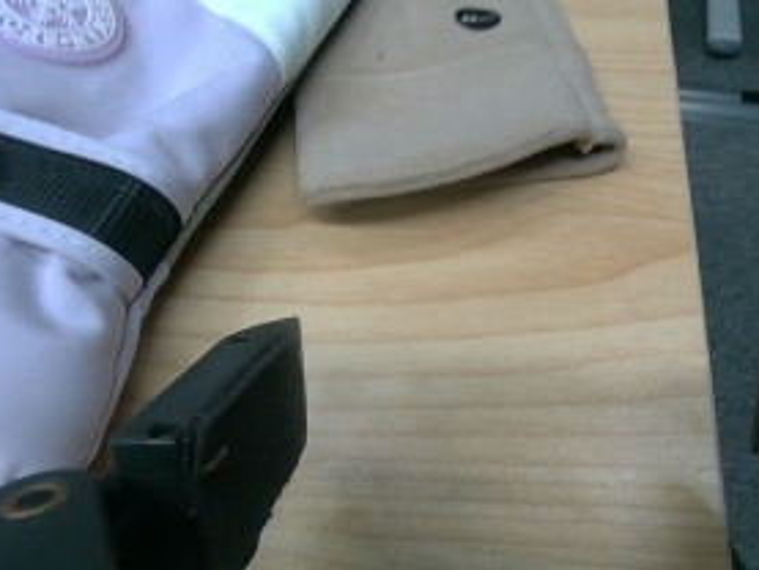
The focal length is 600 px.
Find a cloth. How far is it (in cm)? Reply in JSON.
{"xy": [448, 97], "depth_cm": 16.1}
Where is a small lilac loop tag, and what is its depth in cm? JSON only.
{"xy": [61, 31], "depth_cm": 13.2}
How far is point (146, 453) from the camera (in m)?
0.062
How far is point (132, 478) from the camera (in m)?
0.062
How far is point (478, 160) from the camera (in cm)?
14.3
